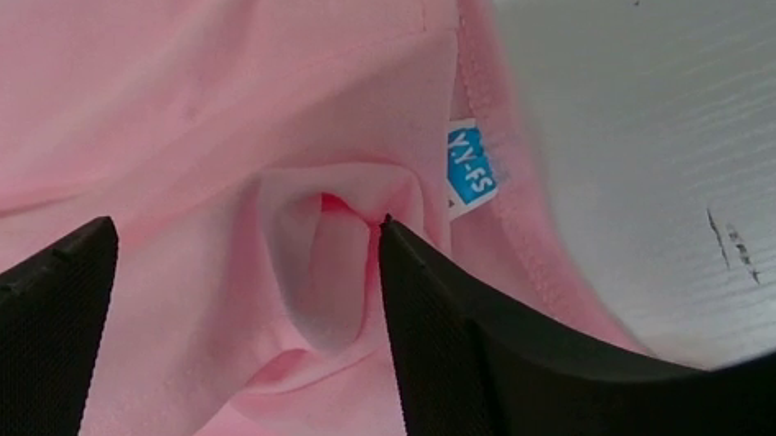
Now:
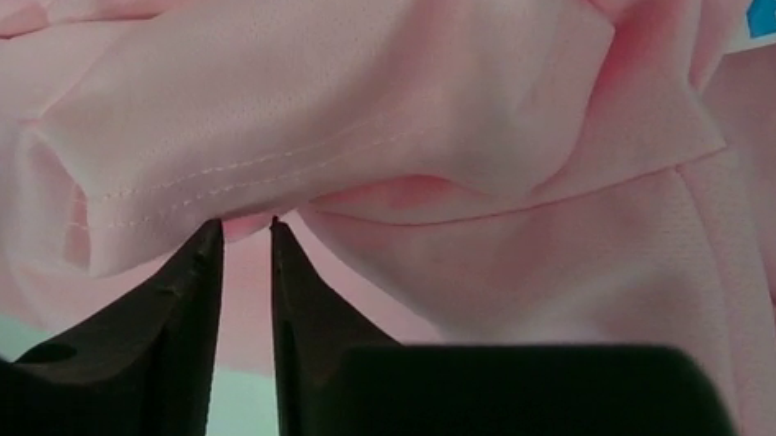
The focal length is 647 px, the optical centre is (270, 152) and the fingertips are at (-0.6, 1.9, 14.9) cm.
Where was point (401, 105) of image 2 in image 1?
[252, 310]
